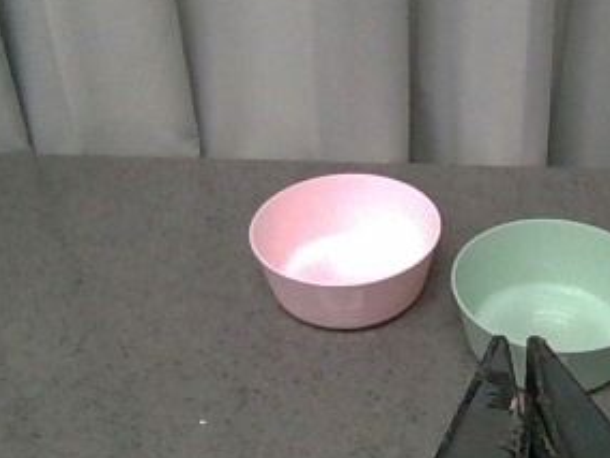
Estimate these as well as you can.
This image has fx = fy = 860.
Does the round pink bowl fit in 20 centimeters of space side to side? Answer yes or no.
Answer: Yes.
Can you tell how far the round pink bowl is from the camera?
Answer: 59.2 centimeters.
